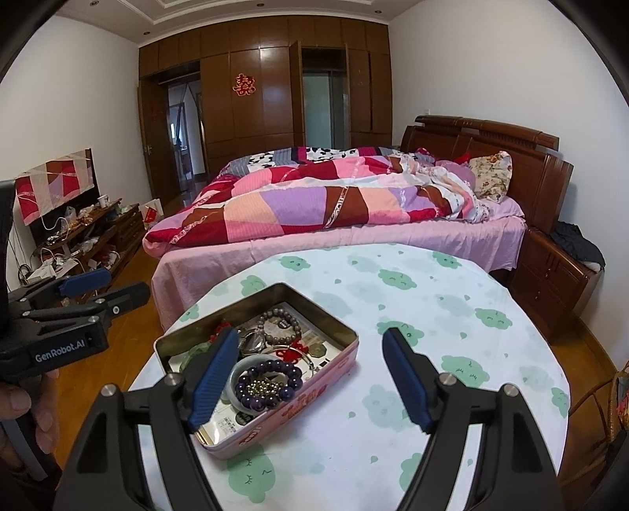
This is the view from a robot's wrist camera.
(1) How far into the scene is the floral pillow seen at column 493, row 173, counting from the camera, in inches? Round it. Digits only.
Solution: 43
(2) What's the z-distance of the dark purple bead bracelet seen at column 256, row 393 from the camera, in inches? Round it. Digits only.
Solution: 9
